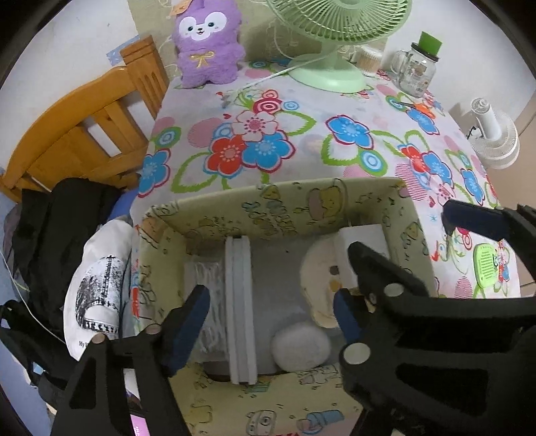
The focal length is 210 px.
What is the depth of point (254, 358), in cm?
13.6
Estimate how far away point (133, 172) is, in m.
0.599
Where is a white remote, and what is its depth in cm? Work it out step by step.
Location: (240, 309)
Endpoints: (225, 311), (253, 310)
Apparent span = √((253 - 225)² + (311 - 310)²) = 28 px
Real span ≈ 2.1 cm
Distance = focal length × real span / apparent span = 210 × 2.1 / 28 = 15.8 cm
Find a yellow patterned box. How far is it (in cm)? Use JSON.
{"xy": [295, 201], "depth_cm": 14.1}
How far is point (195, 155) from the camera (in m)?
0.263
